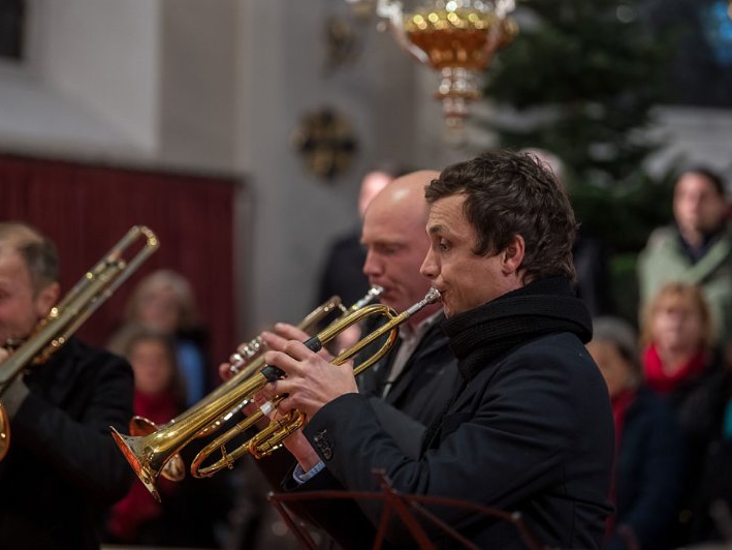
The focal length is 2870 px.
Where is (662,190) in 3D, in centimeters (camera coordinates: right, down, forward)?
(229, -65, 2216)

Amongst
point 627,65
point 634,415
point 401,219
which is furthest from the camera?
point 627,65

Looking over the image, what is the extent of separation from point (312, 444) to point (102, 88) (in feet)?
50.5

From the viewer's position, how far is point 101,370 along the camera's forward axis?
8980mm

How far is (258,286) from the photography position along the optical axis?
23.2 meters

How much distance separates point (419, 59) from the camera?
37.1ft

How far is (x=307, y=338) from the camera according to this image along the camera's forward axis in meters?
7.22

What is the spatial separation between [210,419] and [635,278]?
538 inches

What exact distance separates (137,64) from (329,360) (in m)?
14.7

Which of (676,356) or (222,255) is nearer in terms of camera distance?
(676,356)

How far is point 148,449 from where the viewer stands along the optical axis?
7403 millimetres

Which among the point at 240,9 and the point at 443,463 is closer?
the point at 443,463

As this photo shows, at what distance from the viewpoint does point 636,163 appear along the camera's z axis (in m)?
23.1

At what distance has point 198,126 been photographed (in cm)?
2242

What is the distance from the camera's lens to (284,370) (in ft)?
22.1

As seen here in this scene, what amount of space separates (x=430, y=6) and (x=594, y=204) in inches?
429

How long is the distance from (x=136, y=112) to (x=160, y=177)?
52cm

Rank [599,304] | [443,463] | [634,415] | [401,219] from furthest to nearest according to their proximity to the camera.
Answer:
[599,304] > [634,415] > [401,219] > [443,463]

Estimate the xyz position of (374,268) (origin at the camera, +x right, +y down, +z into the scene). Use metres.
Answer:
(0.03, -0.02, 8.84)

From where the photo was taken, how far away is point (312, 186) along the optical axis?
2342 cm

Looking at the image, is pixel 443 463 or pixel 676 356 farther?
pixel 676 356

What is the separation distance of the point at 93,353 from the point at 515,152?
97.4 inches

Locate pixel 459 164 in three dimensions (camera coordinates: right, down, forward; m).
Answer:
(0.23, -0.26, 6.89)
